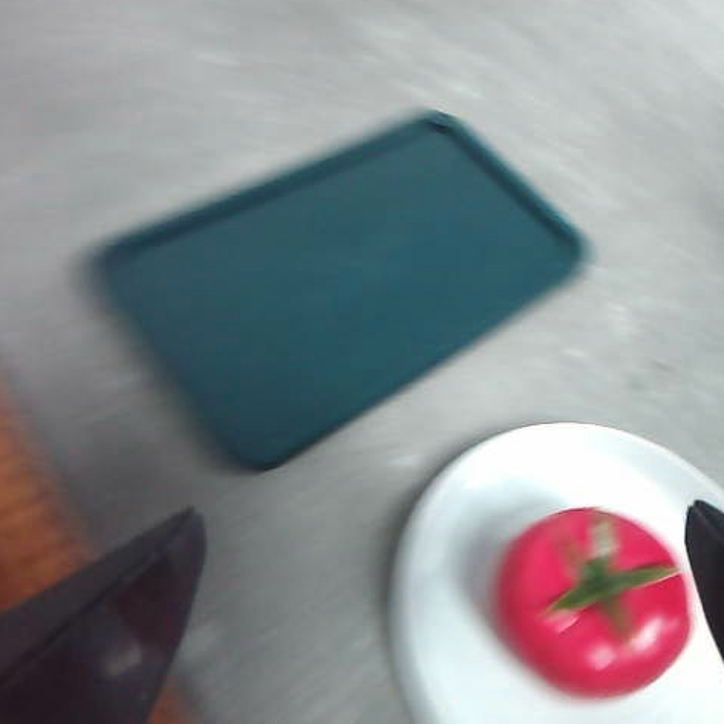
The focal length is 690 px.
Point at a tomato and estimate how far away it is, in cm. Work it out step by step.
Position in the image: (591, 597)
Endpoints: (529, 665), (655, 538)
Span in the image = sqrt((655 - 529)**2 + (665 - 538)**2) = 179 px
Physical span ~ 7.3 cm
Distance from the camera = focal length * physical span / span in the image = 690 * 7.3 / 179 = 28.1 cm
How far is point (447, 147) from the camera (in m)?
0.49
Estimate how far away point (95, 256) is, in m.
0.39
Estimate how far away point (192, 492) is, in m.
0.33
